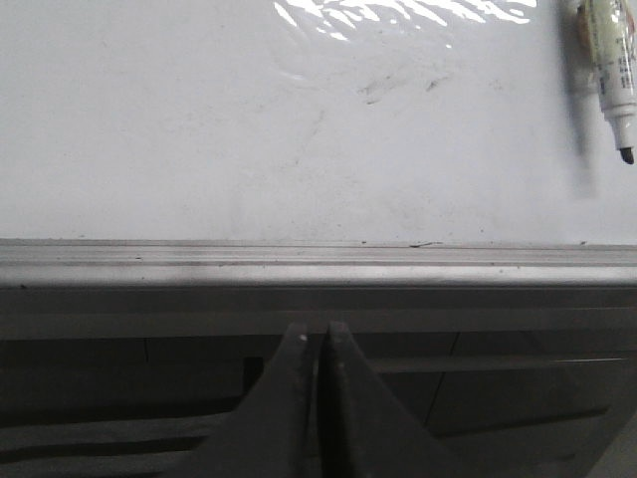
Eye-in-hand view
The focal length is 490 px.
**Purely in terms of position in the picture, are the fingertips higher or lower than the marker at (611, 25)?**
lower

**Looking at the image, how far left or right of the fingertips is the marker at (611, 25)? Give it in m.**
0.143 to the right

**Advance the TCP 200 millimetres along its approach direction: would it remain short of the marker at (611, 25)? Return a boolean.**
false

